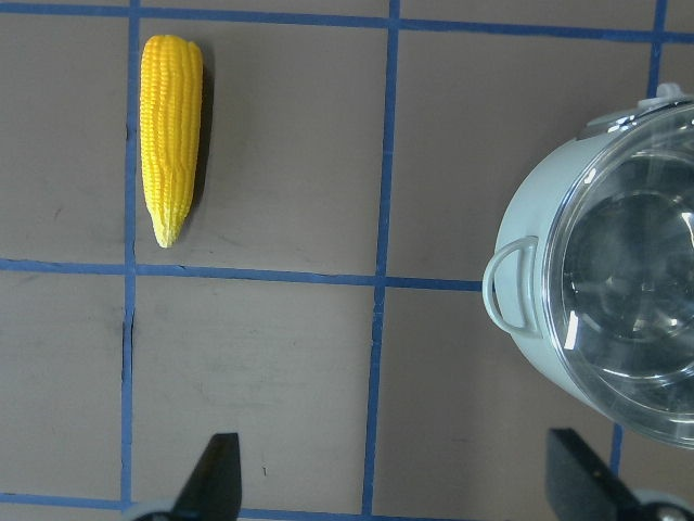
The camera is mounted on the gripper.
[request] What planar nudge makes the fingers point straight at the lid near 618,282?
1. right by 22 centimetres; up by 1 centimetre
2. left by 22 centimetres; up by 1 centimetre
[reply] 1.
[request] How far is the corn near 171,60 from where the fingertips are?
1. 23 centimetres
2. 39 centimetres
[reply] 2.
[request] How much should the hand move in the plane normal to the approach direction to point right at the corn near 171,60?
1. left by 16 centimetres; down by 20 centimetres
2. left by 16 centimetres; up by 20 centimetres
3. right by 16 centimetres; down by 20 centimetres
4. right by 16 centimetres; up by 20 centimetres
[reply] 2.
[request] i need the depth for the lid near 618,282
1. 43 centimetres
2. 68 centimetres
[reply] 1.
